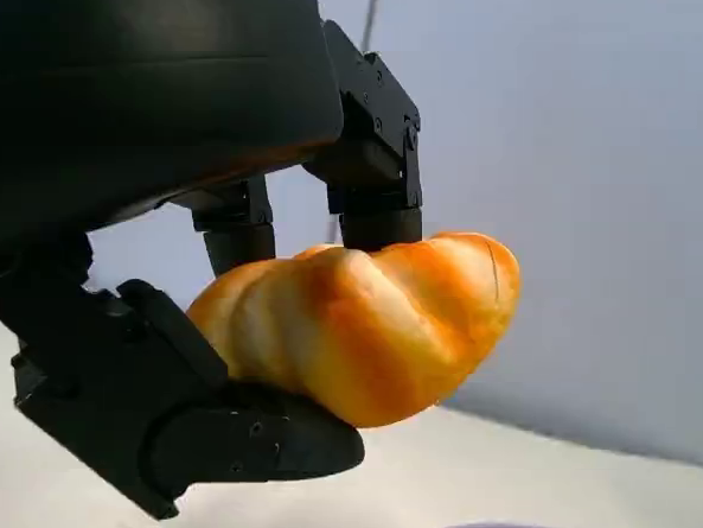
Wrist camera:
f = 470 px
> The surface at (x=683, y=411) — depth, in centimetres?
It's roughly 38.6cm from the lens.
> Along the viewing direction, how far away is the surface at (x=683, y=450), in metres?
The surface at (x=683, y=450) sits about 0.390m away.
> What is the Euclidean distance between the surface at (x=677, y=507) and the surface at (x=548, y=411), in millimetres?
About 118mm apart.
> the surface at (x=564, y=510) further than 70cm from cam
no
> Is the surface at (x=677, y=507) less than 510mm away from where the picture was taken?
yes
